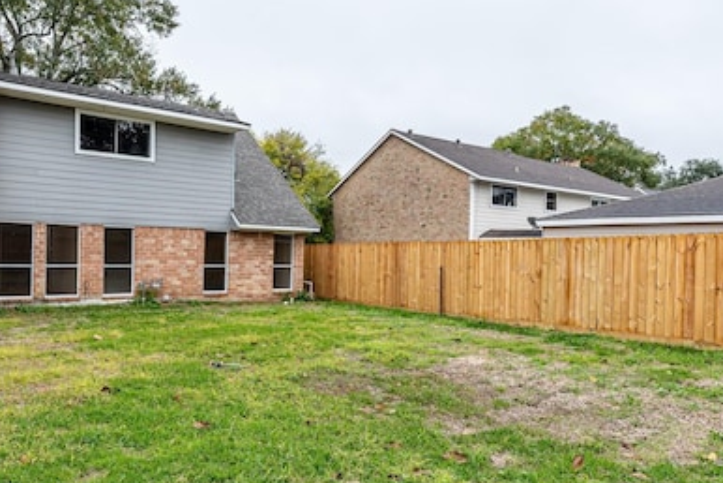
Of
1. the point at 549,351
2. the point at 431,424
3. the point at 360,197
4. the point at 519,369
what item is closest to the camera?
the point at 431,424

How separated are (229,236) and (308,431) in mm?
10267

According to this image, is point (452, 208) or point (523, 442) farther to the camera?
point (452, 208)

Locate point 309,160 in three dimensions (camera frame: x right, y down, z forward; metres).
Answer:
(-3.20, -4.86, 29.29)

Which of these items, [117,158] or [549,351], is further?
[117,158]

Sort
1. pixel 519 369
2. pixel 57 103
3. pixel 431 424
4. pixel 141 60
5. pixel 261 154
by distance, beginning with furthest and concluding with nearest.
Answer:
1. pixel 141 60
2. pixel 261 154
3. pixel 57 103
4. pixel 519 369
5. pixel 431 424

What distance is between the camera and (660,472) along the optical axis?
370 centimetres

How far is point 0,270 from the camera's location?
32.9 ft

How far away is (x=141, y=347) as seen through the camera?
6.85 metres

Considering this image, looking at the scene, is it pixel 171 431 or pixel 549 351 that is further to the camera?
pixel 549 351

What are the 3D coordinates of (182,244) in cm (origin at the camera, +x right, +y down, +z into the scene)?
(-472, 6, 1264)

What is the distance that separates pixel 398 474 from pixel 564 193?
72.6 feet

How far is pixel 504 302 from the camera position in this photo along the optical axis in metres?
11.5

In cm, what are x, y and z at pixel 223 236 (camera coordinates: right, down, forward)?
(-388, -15, 1356)

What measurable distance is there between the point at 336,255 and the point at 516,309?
6.03m

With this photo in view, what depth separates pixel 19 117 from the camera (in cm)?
1012

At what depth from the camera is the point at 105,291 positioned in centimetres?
1146

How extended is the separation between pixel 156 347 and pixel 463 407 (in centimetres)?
430

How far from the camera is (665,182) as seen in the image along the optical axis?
49.9 meters

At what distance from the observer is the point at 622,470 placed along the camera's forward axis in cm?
369

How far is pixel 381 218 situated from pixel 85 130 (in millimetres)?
13812

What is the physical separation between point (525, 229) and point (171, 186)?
48.5ft

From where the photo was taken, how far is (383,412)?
15.3ft
